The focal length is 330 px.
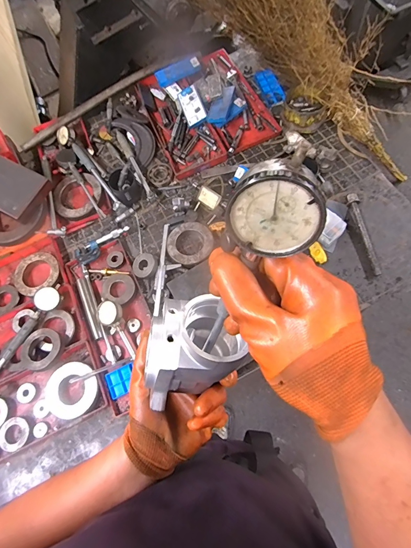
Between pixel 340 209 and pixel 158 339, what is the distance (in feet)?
2.188

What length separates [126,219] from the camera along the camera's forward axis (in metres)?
0.877

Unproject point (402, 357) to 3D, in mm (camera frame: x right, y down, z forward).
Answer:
(883, 373, 1465)

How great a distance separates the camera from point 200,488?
0.359 m

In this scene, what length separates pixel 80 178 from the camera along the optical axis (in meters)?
0.930

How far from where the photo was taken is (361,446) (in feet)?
0.675

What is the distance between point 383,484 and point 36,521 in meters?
0.350

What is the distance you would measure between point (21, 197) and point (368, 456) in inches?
34.60

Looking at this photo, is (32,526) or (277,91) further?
(277,91)

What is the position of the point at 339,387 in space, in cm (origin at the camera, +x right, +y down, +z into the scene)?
(8.2, 7.0, 20.2)

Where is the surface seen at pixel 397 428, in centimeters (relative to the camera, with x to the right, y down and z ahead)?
(12.5, 10.1, 21.3)

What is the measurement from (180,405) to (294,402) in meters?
0.199

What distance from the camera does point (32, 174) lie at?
0.819 m

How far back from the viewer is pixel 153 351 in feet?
1.042

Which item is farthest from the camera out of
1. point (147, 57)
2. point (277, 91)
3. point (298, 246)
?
point (147, 57)

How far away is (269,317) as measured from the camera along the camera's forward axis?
0.697 ft

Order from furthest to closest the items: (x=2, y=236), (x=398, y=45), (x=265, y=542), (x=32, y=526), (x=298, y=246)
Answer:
(x=398, y=45) → (x=2, y=236) → (x=32, y=526) → (x=265, y=542) → (x=298, y=246)

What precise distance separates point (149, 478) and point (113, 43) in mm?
1293

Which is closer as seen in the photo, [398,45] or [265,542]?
[265,542]

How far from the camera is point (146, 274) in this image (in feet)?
2.588

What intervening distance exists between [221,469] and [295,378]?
0.829ft

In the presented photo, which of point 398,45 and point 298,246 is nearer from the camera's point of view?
point 298,246

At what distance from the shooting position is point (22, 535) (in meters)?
0.341
